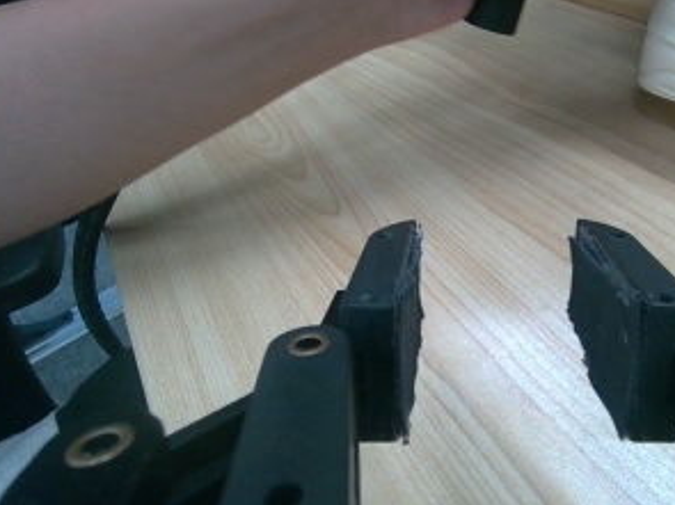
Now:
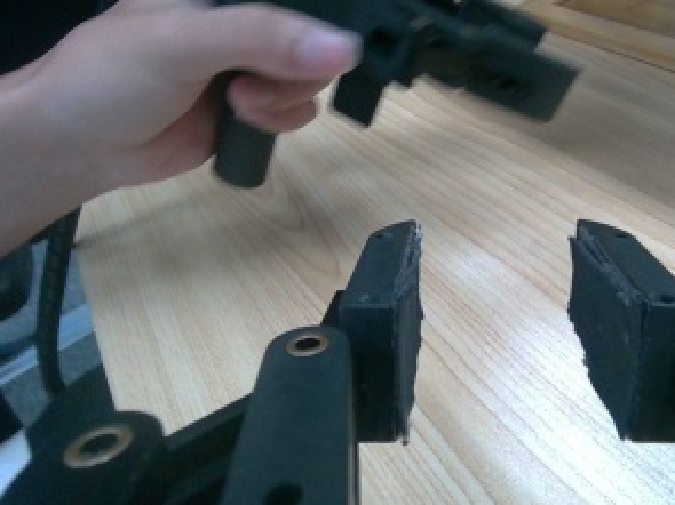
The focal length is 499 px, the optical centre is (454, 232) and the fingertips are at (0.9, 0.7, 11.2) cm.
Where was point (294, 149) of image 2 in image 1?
[320, 123]
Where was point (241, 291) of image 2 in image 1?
[270, 271]
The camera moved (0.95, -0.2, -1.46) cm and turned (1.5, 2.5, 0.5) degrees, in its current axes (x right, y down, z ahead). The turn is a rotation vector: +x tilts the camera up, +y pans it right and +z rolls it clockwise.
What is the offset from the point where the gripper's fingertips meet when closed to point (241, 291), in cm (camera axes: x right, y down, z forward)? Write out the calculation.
Match in image 1: (270, 271)
Lens distortion: small
Without the rotation = (270, 271) rotated by (-1.5, -2.5, -0.5) degrees = (245, 287)
Shift in x = 245 - 241 = 4 px, too small to triangulate
Depth by eye ≈ 22.9 cm
Right of the camera = (x - centre x) * depth / focal length = (241 - 454) * 22.9 / 499 = -9.8 cm
Down from the camera = (y - centre y) * depth / focal length = (291 - 232) * 22.9 / 499 = 2.7 cm
Offset = (right, down, depth) - fingertips = (-9.8, 2.7, 22.9) - (0.9, 0.7, 11.2) = (-10.7, 2.0, 11.7) cm
Is that point where the fingertips would close? no
